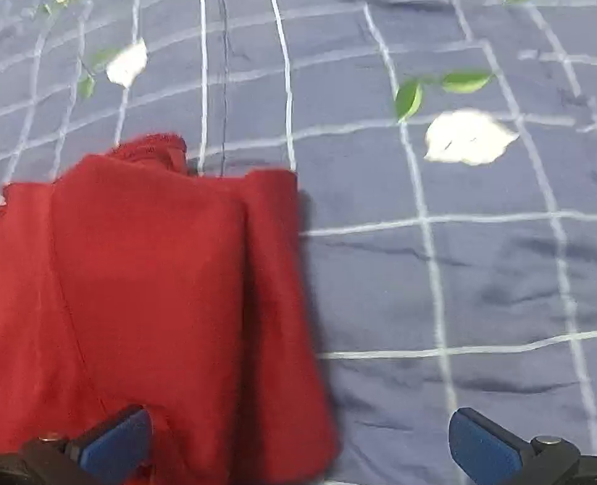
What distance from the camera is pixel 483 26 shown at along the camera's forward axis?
286 mm

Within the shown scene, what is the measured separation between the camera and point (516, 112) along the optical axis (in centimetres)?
24.7

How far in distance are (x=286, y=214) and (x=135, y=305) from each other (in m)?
0.083

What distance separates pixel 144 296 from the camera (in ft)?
0.651

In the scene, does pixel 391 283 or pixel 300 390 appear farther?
pixel 391 283

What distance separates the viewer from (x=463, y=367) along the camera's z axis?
0.198 metres

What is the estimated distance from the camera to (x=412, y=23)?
0.988 ft

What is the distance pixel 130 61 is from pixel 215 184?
0.224 meters

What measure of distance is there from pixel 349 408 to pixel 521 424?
82 mm

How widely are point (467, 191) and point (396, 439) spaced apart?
0.131 m

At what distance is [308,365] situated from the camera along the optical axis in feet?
0.631

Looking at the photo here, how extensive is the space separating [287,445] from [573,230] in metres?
0.178

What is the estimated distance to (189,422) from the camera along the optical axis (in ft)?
0.572

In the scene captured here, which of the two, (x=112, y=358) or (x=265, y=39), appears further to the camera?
(x=265, y=39)

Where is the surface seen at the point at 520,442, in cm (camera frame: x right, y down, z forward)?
(5.1, 4.4, 8.9)

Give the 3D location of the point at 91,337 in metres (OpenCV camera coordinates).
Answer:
(-0.098, 0.043, 0.199)

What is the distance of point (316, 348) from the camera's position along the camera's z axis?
0.718 feet

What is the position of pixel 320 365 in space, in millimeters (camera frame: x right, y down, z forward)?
(11, 58, 215)

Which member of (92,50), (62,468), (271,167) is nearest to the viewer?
(62,468)

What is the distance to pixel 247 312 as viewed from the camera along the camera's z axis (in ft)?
0.671

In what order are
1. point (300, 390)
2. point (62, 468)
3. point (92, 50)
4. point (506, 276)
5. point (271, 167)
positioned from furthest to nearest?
point (92, 50)
point (271, 167)
point (506, 276)
point (300, 390)
point (62, 468)

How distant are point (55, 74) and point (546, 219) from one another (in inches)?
17.73

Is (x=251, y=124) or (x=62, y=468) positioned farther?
(x=251, y=124)
